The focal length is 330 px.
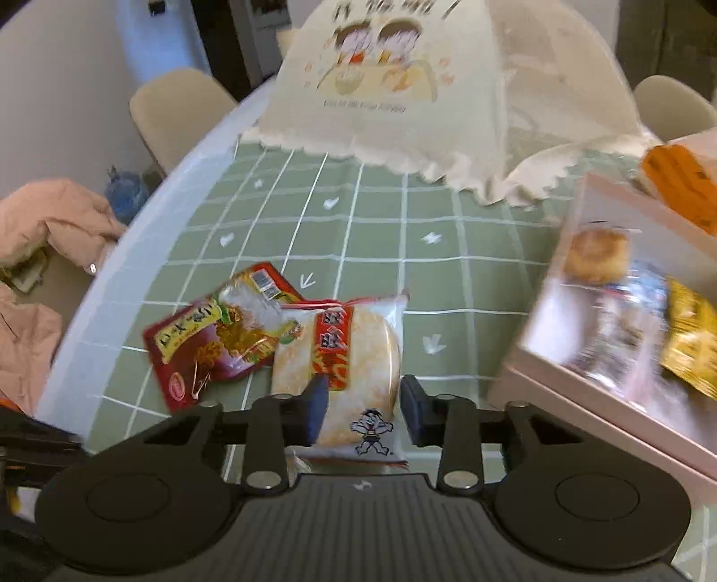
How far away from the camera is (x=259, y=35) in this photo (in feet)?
9.205

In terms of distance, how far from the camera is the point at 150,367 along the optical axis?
225 mm

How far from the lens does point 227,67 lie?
9.045 ft

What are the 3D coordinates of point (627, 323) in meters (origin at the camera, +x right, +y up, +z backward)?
(0.178, -0.015, -0.174)

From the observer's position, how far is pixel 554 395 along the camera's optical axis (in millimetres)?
134

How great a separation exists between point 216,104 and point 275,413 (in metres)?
1.145

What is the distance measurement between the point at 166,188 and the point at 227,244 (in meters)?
0.215

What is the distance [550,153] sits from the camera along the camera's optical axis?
31.7 centimetres

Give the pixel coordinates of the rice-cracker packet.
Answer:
(341,358)

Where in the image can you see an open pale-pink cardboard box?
(596, 412)

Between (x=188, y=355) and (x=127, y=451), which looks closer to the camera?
(x=127, y=451)

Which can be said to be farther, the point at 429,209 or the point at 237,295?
the point at 429,209

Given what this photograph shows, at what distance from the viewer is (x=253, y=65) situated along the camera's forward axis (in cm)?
305.5

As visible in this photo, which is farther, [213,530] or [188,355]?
[188,355]

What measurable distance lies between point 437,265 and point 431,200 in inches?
3.38

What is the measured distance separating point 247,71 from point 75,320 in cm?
402.3

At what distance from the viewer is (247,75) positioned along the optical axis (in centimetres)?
308.5

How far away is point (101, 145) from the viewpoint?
4.657 feet

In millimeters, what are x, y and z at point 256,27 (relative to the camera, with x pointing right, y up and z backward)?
(-1232, 3151, -2734)
